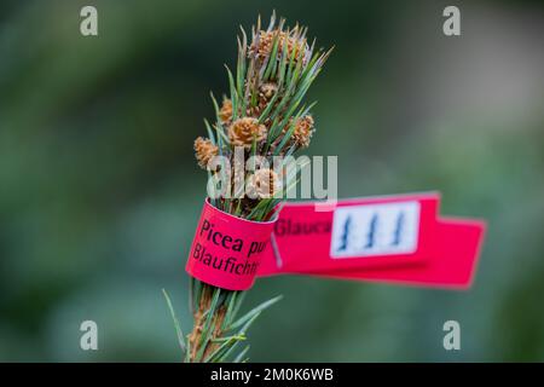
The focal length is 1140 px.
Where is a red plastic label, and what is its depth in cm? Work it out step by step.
Position in the image: (341, 243)
Edges: (191, 248), (481, 241)
Size in the image = sqrt((481 - 191)^2 + (248 - 241)^2) = 290 px
Physical size ≈ 7.4 cm
Distance from the camera = focal length * physical size / size in the image = 1140 * 7.4 / 290 = 29.1 cm
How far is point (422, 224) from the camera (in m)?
0.30
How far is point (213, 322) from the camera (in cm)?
27.1
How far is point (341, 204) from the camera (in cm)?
28.5
